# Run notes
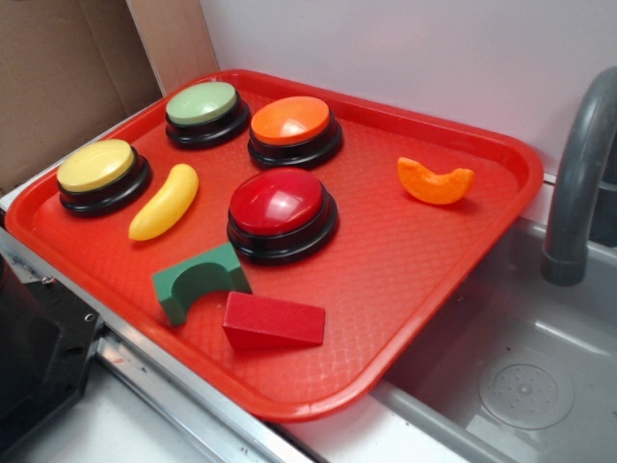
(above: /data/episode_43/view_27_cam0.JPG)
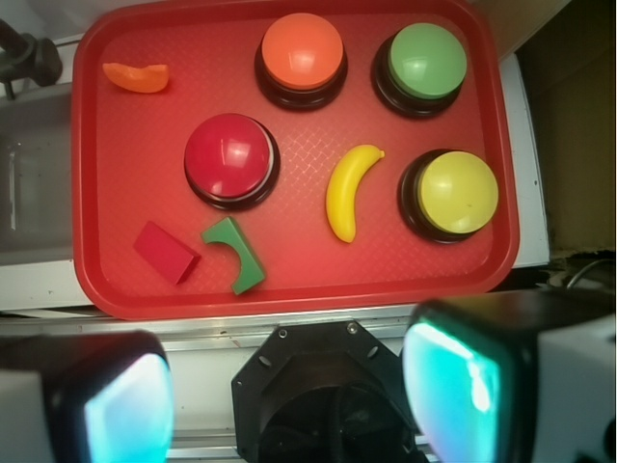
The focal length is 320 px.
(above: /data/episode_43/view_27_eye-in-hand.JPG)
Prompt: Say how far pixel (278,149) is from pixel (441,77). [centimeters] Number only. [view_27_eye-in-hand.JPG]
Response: 15.9

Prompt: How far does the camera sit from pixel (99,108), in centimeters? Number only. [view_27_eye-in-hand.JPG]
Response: 30.2

